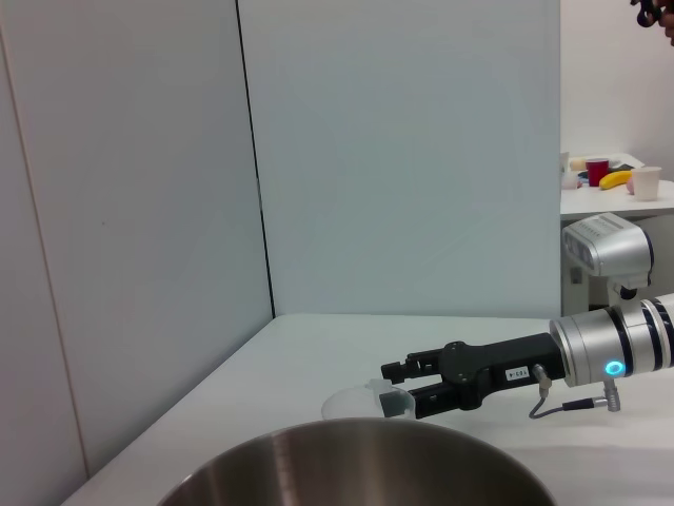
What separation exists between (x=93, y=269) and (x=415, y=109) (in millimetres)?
440

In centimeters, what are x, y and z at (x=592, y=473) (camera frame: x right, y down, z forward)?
(20.2, 16.9, 50.0)

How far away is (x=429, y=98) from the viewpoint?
80.0cm

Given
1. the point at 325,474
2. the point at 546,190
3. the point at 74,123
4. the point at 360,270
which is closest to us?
the point at 325,474

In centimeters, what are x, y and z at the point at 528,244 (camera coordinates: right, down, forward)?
(25.2, -1.5, 81.9)

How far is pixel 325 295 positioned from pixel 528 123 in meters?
0.355

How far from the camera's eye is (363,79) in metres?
0.815

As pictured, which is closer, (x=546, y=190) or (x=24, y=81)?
(x=24, y=81)

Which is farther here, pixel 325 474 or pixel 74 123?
pixel 74 123

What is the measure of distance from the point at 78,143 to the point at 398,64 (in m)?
0.410

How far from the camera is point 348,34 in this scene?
31.67 inches

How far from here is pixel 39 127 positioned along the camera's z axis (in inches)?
20.44

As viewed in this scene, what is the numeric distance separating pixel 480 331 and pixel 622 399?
0.722ft

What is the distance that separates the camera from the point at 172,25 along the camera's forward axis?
2.277ft

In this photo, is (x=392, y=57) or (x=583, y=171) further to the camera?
(x=583, y=171)

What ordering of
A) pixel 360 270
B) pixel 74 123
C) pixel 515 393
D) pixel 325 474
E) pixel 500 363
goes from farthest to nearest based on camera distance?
pixel 360 270 → pixel 515 393 → pixel 74 123 → pixel 500 363 → pixel 325 474

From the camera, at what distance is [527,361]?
491 millimetres

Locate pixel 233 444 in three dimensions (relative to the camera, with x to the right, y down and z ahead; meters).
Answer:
(-0.090, 0.176, 0.600)

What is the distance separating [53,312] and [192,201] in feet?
0.779

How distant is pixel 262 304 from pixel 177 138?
0.964 ft

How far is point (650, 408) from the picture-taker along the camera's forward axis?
23.07 inches

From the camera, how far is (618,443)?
537 millimetres

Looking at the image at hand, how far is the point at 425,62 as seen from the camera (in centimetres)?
78.9
